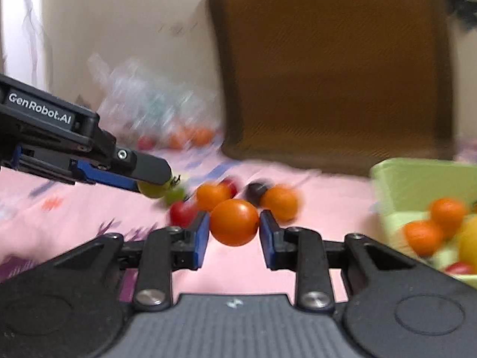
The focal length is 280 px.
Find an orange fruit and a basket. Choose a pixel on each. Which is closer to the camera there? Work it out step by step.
Orange fruit: at (233, 221), depth ≈ 13.4 cm
Basket: at (401, 172), depth ≈ 23.9 cm
Depths: 13.4 < 23.9
Closer: orange fruit
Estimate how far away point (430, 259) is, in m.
0.157
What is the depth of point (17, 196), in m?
0.315
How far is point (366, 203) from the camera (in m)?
0.270
